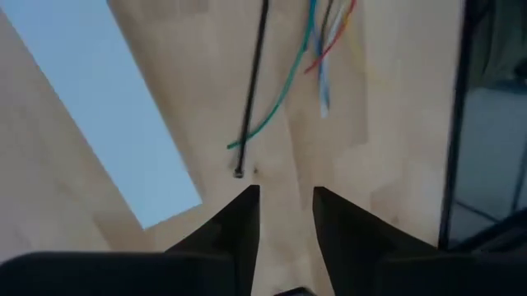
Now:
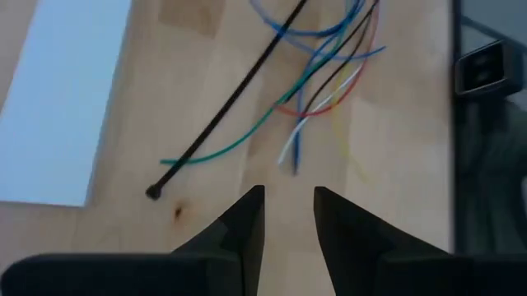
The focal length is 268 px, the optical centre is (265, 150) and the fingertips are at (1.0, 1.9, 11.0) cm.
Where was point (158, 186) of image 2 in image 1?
[239, 168]
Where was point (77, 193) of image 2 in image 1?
[189, 196]
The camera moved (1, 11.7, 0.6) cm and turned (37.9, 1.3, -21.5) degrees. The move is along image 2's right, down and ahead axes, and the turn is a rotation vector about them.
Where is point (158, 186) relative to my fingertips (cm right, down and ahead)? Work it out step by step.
In image 1: (239, 168)
Lens distortion: small
Corrected for the turn = (239, 168) rotated by (-37.9, -1.3, 21.5) degrees = (176, 365)
Parallax in y = 365 - 186 = 179 px
Pixels from centre = 365 - 150 = 215 px
Depth = (focal length * move down - pixels from centre * move ahead) / parallax = (268 * 11.7 - 215 * 0.6) / 179 = (3135.6 - 129) / 179 = 3006.6 / 179 = 16.8 cm
Right of the camera = (x - centre x) * depth / focal length = (158 - 265) * 16.8 / 268 = -6.7 cm
Down from the camera = (y - centre y) * depth / focal length = (186 - 150) * 16.8 / 268 = 2.3 cm
From the fingertips = (right, down, depth) - fingertips = (-6.7, 2.3, 16.8) - (1.0, 1.9, 11.0) = (-7.7, 0.4, 5.8) cm
Would closing now pinch that exact spot? no
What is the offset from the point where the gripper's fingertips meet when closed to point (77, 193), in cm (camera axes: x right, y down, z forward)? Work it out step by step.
In image 1: (189, 196)
Lens distortion: small
Corrected for the turn = (189, 196) rotated by (-37.9, -1.3, 21.5) degrees = (93, 383)
Parallax in y = 383 - 193 = 190 px
Pixels from centre = 383 - 150 = 233 px
Depth = (focal length * move down - pixels from centre * move ahead) / parallax = (268 * 11.7 - 233 * 0.6) / 190 = (3135.6 - 139.8) / 190 = 2995.8 / 190 = 15.8 cm
Right of the camera = (x - centre x) * depth / focal length = (77 - 265) * 15.8 / 268 = -11.1 cm
Down from the camera = (y - centre y) * depth / focal length = (193 - 150) * 15.8 / 268 = 2.5 cm
From the fingertips = (right, down, depth) - fingertips = (-11.1, 2.5, 15.8) - (1.0, 1.9, 11.0) = (-12.1, 0.6, 4.8) cm
Would closing now pinch that exact spot? no
